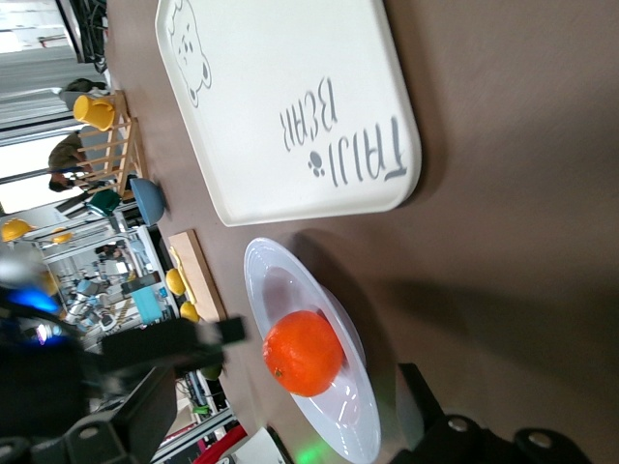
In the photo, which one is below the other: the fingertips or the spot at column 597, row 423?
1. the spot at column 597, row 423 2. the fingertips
1
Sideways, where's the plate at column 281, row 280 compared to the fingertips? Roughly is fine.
Left by 17 millimeters
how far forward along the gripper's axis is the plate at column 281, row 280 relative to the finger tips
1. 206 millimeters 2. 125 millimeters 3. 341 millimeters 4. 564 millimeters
1
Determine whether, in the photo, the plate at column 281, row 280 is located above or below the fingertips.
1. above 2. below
1
